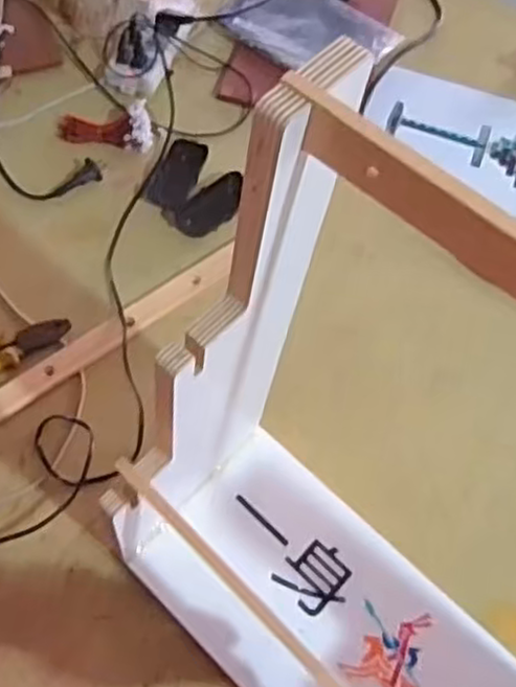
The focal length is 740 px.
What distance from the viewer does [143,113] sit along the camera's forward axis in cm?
95.0

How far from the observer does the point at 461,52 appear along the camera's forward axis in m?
1.11

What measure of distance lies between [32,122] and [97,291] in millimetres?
276

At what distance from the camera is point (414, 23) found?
3.737 ft

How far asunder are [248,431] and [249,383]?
5.1 cm

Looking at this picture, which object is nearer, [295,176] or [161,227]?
[295,176]

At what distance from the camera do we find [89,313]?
85.0 cm

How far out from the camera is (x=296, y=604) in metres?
0.73

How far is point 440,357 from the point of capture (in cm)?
88.1

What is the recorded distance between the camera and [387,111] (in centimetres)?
104.8

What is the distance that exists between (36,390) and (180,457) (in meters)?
0.18

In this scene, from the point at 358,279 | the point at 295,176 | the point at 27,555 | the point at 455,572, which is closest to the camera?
the point at 295,176

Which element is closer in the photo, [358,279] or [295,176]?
[295,176]

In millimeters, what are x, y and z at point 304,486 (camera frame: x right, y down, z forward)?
(43, 142, 772)

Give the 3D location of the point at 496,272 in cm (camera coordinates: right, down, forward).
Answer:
(9.7, -3.1, 31.6)

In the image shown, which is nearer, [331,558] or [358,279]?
[331,558]

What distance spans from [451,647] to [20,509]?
43.4 centimetres

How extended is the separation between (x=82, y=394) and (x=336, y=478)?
1.003 ft

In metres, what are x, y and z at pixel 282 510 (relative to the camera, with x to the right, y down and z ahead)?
(0.020, 0.164, 0.762)

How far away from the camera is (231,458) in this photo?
0.78 metres

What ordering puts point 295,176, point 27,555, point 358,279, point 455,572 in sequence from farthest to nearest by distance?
point 358,279
point 455,572
point 27,555
point 295,176

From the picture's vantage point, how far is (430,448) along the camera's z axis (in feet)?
2.83

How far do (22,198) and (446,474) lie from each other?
608 mm
